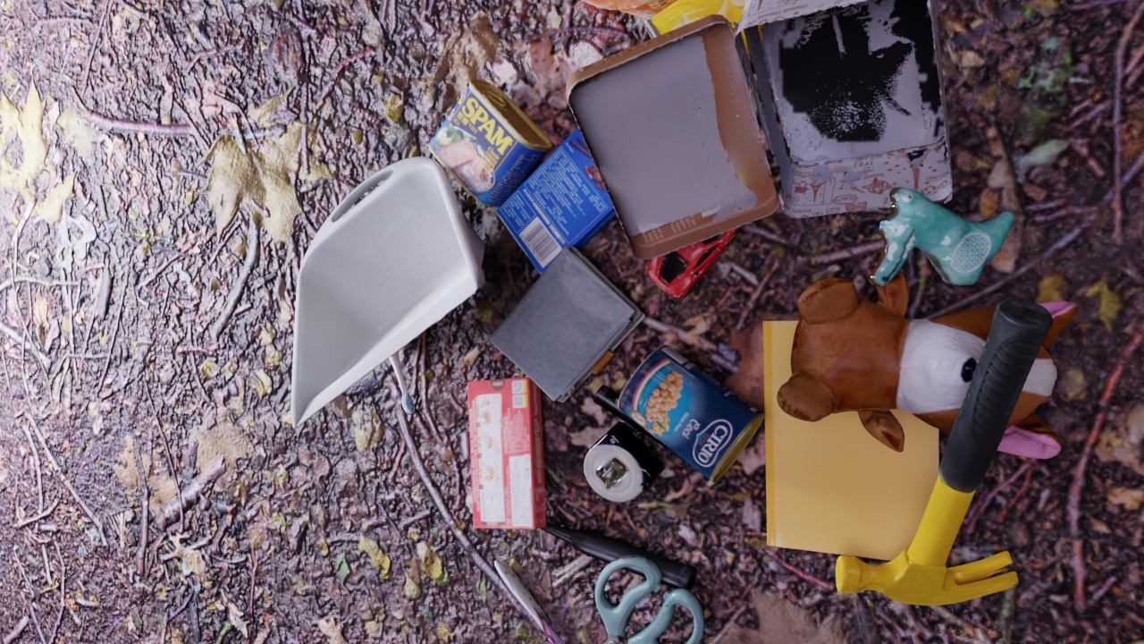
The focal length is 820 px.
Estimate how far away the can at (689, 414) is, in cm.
73.6
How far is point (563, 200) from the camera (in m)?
0.78
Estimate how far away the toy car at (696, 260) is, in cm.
74.5
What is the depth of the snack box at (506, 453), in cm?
84.4
